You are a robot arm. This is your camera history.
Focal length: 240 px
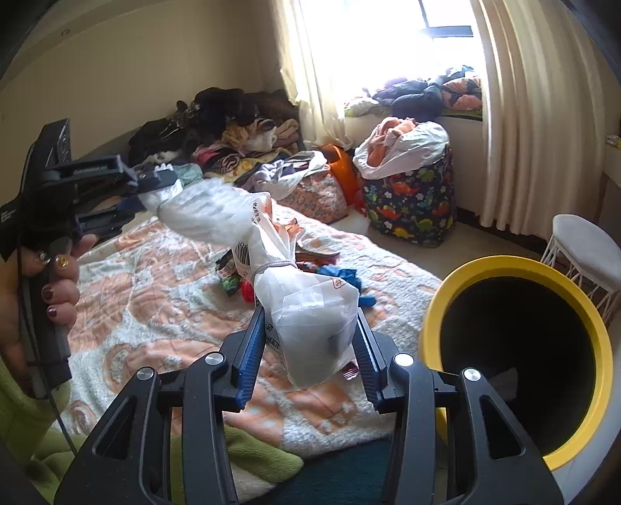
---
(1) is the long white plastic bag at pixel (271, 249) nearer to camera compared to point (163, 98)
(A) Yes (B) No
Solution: (A)
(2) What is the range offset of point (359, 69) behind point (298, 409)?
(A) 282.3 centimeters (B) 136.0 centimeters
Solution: (B)
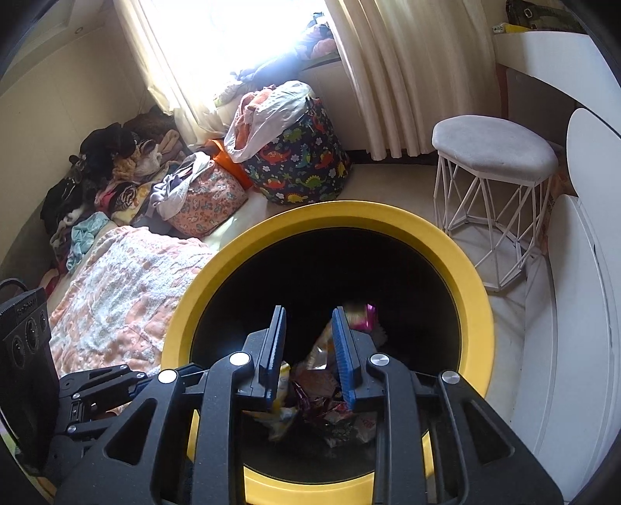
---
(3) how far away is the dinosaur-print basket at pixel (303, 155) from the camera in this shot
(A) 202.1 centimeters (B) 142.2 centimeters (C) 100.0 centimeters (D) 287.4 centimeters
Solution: (C)
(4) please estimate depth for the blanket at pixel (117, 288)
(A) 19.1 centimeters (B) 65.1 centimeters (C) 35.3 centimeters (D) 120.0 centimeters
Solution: (C)
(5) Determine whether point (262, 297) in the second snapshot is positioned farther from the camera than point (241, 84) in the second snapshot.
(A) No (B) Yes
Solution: (A)
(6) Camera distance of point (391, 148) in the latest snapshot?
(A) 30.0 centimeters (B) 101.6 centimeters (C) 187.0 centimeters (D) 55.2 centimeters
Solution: (B)
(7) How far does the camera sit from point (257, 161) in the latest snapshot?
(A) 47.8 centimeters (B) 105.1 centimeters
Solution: (B)
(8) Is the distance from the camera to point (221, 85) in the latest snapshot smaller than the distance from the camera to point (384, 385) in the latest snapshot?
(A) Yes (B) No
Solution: (B)
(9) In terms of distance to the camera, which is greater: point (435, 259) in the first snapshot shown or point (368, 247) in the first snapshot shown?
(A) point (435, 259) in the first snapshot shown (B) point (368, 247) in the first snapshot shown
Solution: (A)
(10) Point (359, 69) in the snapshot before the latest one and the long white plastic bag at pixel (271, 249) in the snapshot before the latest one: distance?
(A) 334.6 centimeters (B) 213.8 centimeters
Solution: (B)
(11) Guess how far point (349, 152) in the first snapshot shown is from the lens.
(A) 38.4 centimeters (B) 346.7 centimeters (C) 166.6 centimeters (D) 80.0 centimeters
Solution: (C)
